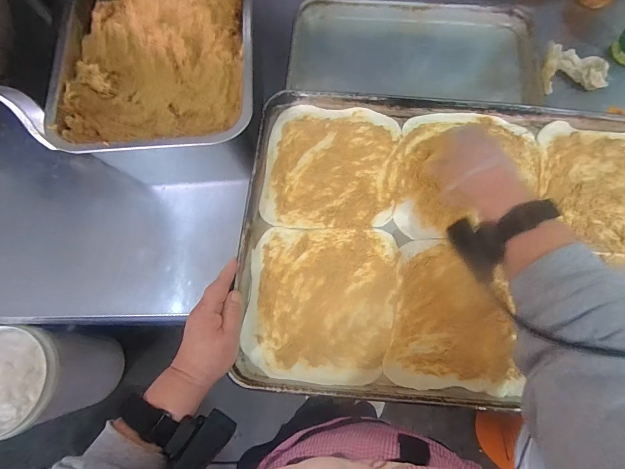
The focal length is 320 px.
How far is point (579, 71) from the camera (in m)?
0.584
